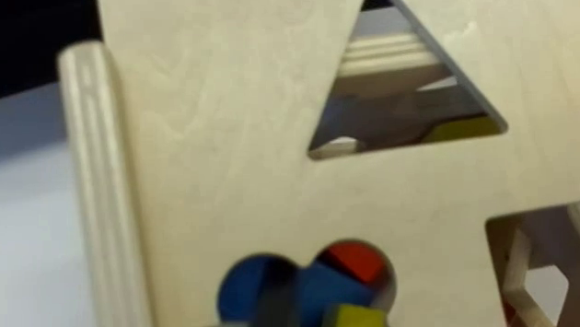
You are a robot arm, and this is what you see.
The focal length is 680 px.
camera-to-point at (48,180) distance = 0.27 m.
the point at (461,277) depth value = 0.15 m.
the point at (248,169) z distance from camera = 0.15 m.
